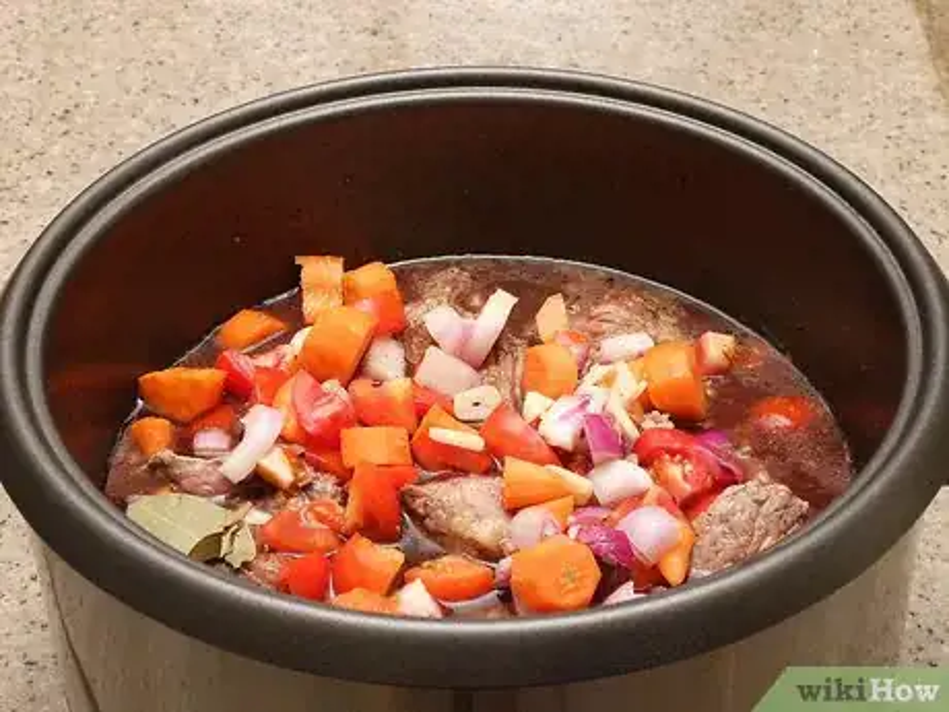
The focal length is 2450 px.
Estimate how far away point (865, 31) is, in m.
1.046
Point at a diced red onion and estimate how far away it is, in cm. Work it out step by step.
Position in the image: (252, 442)
Endpoints: (230, 479), (273, 409)
Span in pixels = √((273 − 230)² + (479 − 409)²) = 82 px
Physical span ≈ 2.5 cm
Depth = focal length × physical span ÷ span in pixels = 2450 × 2.5 ÷ 82 = 74.7 cm
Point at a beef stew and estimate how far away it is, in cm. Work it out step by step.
Position in the image: (477, 442)
Endpoints: (118, 442), (842, 442)
Span in pixels = 842 − 118 = 724 px
Physical span ≈ 21.8 cm
Depth = focal length × physical span ÷ span in pixels = 2450 × 21.8 ÷ 724 = 73.8 cm
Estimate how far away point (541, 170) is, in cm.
80.3
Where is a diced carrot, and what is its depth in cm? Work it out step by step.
Position in the image: (454, 578)
Endpoints: (405, 574), (494, 580)
Span in pixels = √((494 − 405)² + (580 − 574)²) = 89 px
Physical span ≈ 2.5 cm
Depth = focal length × physical span ÷ span in pixels = 2450 × 2.5 ÷ 89 = 68.8 cm
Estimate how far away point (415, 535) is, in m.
0.710
